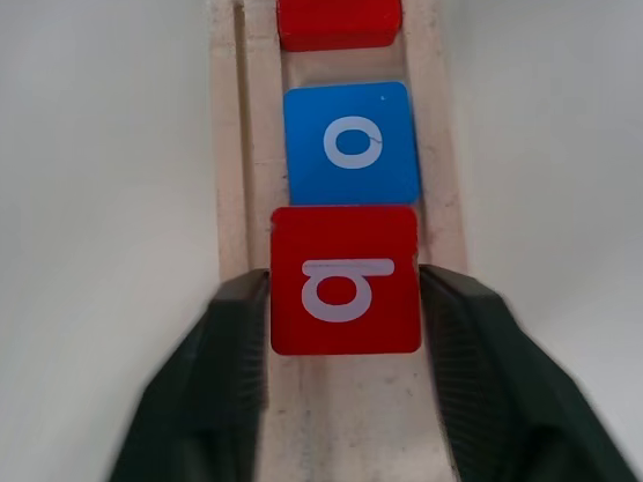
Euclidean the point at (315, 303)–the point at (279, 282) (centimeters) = 0.9
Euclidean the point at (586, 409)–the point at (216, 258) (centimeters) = 8.9
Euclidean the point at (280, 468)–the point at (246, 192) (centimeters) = 6.7
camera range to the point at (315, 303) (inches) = 3.8
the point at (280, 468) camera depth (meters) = 0.104
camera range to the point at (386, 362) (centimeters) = 11.0
